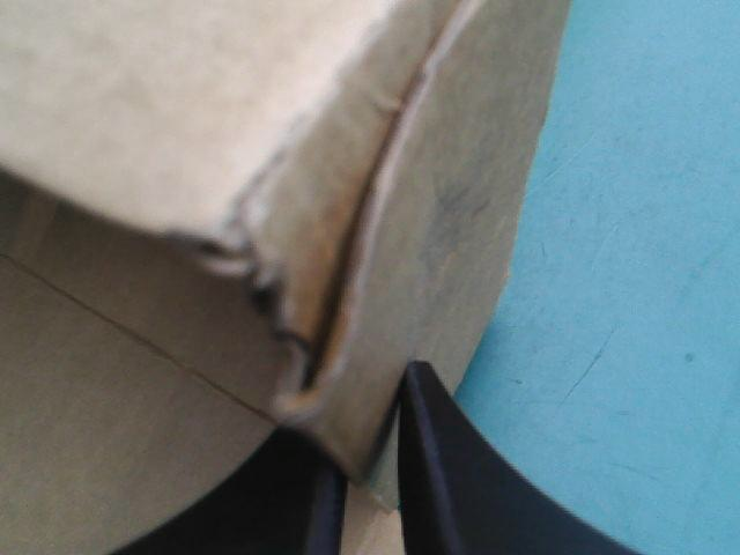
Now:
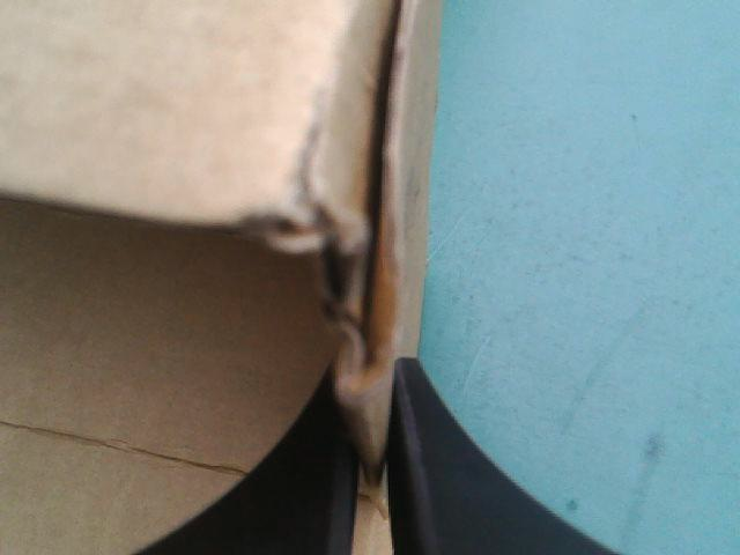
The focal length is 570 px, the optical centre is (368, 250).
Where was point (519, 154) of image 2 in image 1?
[645, 93]
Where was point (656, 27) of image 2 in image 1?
out of view
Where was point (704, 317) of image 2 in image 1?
out of view
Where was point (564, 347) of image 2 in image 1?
[684, 238]
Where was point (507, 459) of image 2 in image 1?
[632, 319]
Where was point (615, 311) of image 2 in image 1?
[730, 213]
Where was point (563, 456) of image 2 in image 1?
[683, 319]
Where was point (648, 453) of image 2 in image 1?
out of view
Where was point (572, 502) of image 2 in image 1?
[691, 355]
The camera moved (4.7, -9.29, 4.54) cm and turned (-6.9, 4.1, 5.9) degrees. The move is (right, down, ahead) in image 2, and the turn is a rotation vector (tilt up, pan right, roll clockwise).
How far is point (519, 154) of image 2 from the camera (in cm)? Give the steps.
Same point in image 1: (645, 93)
Lens distortion: small
Corrected for the turn = (645, 93) rotated by (6.9, -4.1, -5.9) degrees = (586, -4)
Parallax in y = -4 - 154 = -158 px
Pixels from centre = -4 - 250 = -254 px
Depth = (focal length · move down - pixels from centre · move ahead) / parallax = (570 · (-9.29) - (-254) · 4.54) / (-158) = (-5295.3 - (-1153.16)) / (-158) = -4142.14 / (-158) = 26.2 cm
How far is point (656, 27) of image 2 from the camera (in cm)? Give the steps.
Same point in image 1: out of view, so can't triangulate
Estimated depth ≈ 28.0 cm
